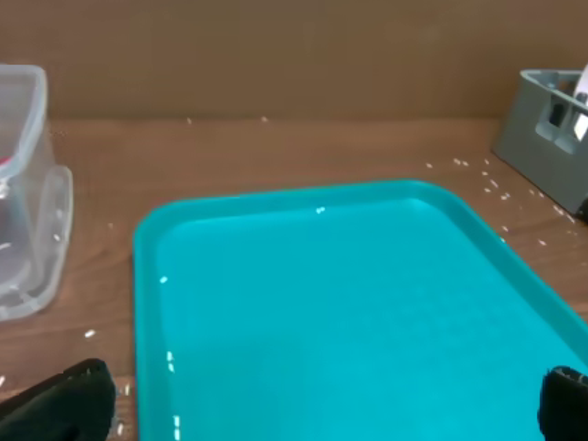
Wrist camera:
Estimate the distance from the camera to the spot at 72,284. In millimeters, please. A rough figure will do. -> roughly 333mm
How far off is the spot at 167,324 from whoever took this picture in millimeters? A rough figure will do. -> roughly 305mm
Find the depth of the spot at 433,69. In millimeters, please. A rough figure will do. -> roughly 611mm
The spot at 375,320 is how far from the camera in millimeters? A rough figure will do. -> roughly 317mm
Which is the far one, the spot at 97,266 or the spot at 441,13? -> the spot at 441,13
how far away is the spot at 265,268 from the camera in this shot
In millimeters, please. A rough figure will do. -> roughly 356mm
